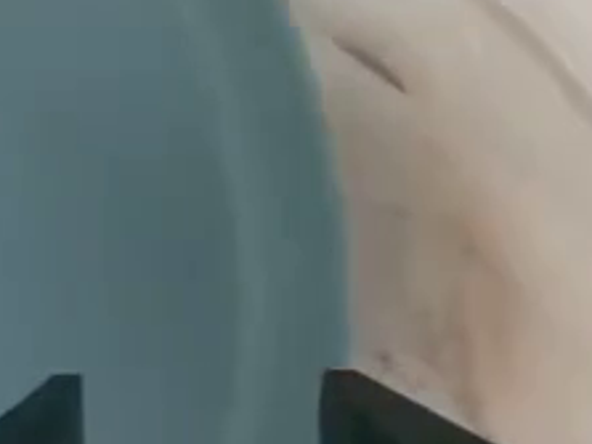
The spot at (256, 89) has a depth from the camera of 14.9 centimeters.
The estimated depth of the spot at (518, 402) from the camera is 15.6 centimeters.
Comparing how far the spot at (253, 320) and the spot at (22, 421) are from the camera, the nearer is the spot at (22, 421).
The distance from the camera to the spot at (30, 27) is 15.0 centimeters.
